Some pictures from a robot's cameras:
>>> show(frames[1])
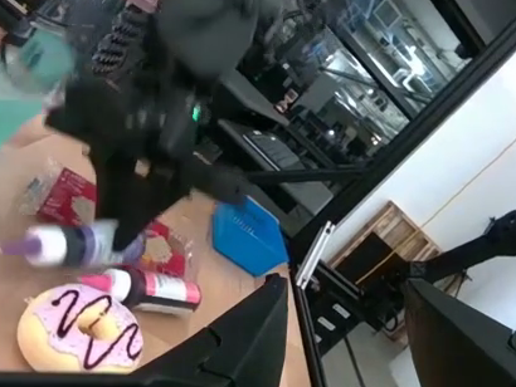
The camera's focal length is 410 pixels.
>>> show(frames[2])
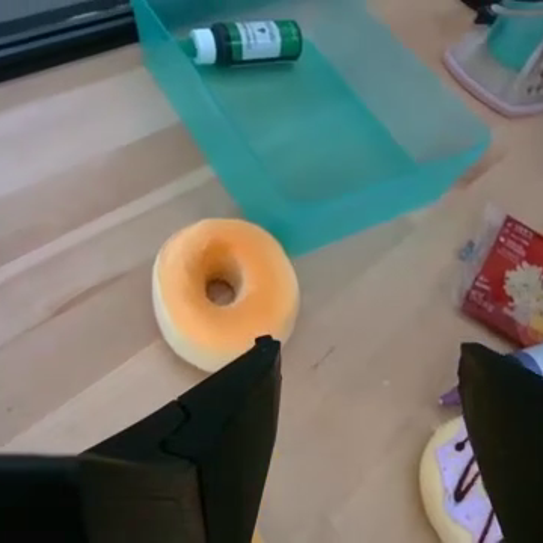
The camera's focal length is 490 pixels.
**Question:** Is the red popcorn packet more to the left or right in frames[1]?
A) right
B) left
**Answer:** B

